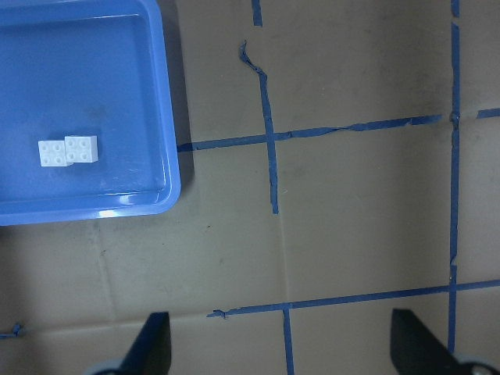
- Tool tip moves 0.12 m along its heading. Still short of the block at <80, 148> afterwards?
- Yes
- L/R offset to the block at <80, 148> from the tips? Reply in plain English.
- Taken left-right from the claw, the block at <80, 148> is located 223 mm to the left.
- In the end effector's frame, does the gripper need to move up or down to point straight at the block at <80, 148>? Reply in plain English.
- For pointing at the block at <80, 148>, the required vertical shift in the gripper's own frame is up.
